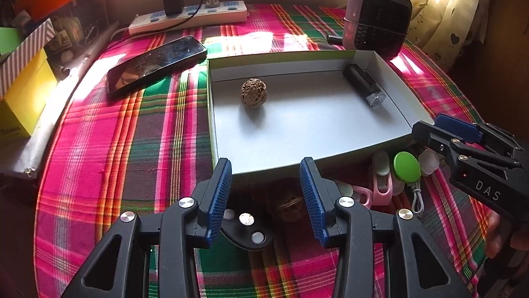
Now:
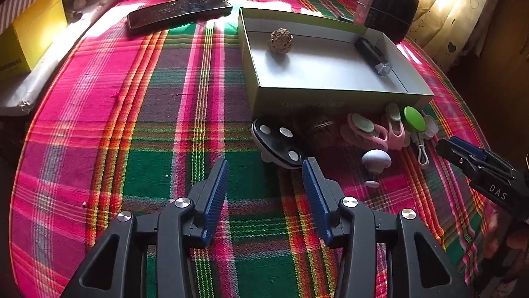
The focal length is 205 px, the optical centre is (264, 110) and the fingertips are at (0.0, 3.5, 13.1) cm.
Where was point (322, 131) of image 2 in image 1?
[288, 210]
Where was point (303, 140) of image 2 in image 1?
[271, 216]
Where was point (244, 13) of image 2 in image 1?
[212, 65]
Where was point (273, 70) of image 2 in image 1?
[246, 130]
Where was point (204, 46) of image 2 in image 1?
[178, 108]
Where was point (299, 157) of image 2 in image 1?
[264, 237]
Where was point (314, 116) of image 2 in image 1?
[281, 192]
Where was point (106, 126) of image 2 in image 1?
[98, 203]
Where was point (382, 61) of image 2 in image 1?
[374, 90]
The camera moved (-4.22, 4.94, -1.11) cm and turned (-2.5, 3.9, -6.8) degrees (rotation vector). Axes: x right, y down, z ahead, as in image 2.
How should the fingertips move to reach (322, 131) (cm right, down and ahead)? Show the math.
Same point in image 1: (288, 210)
Lens distortion: too large to triangulate
Estimated depth ≈ 14.5 cm
Right of the camera = (x − centre x) × depth / focal length = (322 − 264) × 14.5 / 205 = 4.1 cm
Down from the camera = (y − centre y) × depth / focal length = (131 − 110) × 14.5 / 205 = 1.5 cm
Offset = (right, down, depth) − fingertips = (4.1, 1.5, 14.5) − (0.0, 3.5, 13.1) = (4.1, -2.0, 1.4) cm
Between the fingers? no
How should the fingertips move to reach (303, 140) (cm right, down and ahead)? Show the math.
Same point in image 1: (271, 216)
Lens distortion: too large to triangulate
Estimated depth ≈ 15.1 cm
Right of the camera = (x − centre x) × depth / focal length = (303 − 264) × 15.1 / 205 = 2.9 cm
Down from the camera = (y − centre y) × depth / focal length = (140 − 110) × 15.1 / 205 = 2.2 cm
Offset = (right, down, depth) − fingertips = (2.9, 2.2, 15.1) − (0.0, 3.5, 13.1) = (2.9, -1.3, 2.0) cm
Between the fingers? no
